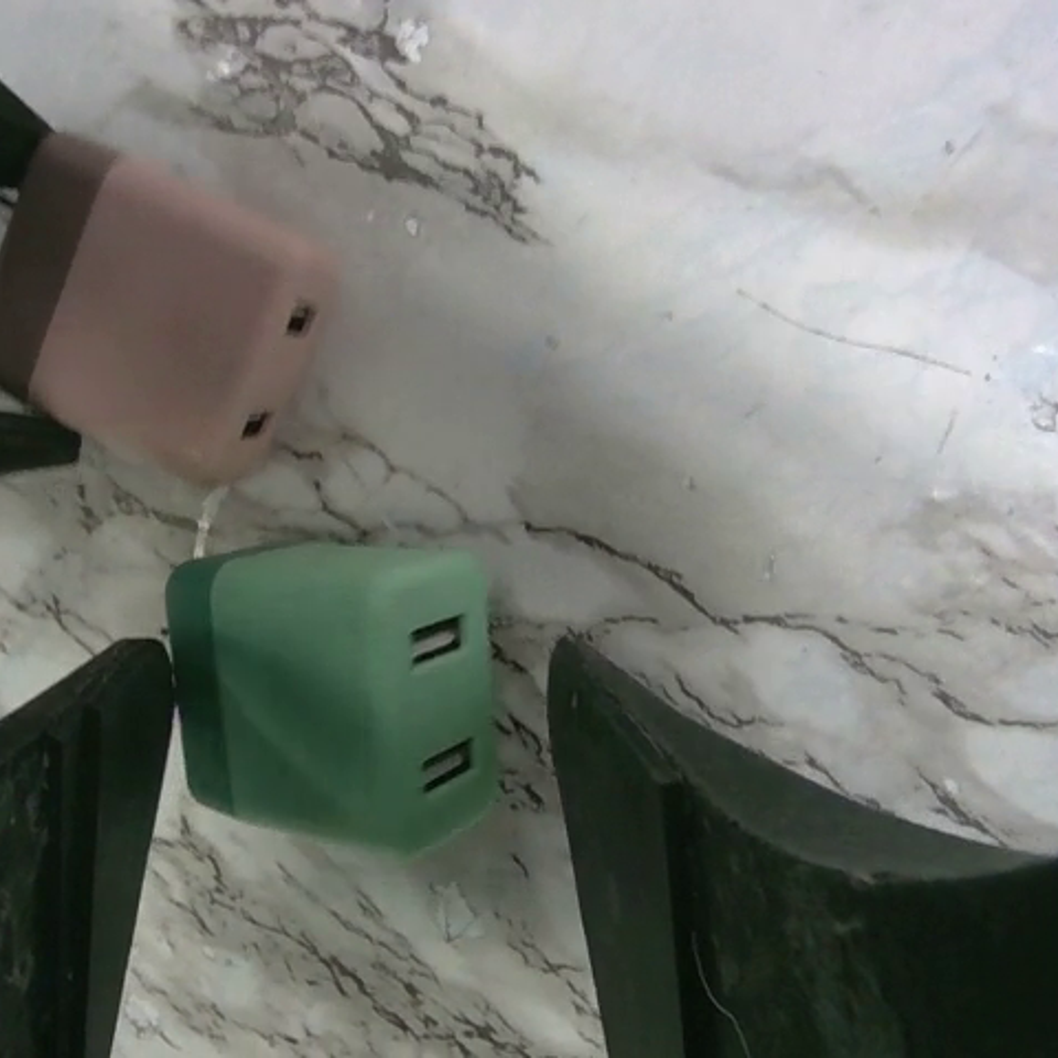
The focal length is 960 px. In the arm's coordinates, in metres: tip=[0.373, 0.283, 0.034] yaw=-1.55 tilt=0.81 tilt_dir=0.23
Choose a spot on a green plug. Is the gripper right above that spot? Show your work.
Green plug: pixel (331, 651)
Going straight down, the gripper lands at: (353, 656)
Offset right in the image ≈ 0.002 m
Offset up in the image ≈ 0.005 m
Image right, in the arm's axes = (cos(yaw), sin(yaw)) = (cos(-1.55), sin(-1.55)) = (0.021, -1.000)
Image up, in the arm's axes = (-sin(yaw), cos(yaw)) = (1.000, 0.021)
Move = offset right × image right + offset up × image up = 0.002 × (0.021, -1.000) + 0.005 × (1.000, 0.021) = (0.005, -0.002) m
Target = tip + move = (0.373, 0.283) + (0.005, -0.002) = (0.378, 0.281) m
Length of the move = √(0.005² + (-0.002)²) = 0.005 m
Lined up (within 0.02 m)? 0.005 < 0.02, so yes
